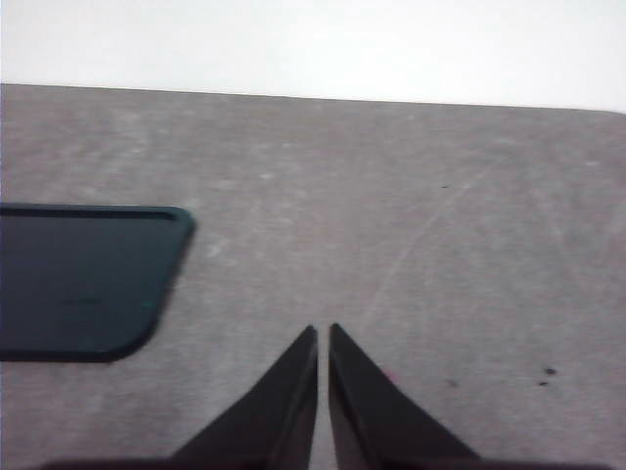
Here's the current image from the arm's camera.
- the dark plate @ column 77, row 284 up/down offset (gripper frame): down: 6.9 centimeters
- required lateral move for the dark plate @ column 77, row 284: left
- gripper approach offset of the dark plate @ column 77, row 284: 16.4 centimeters
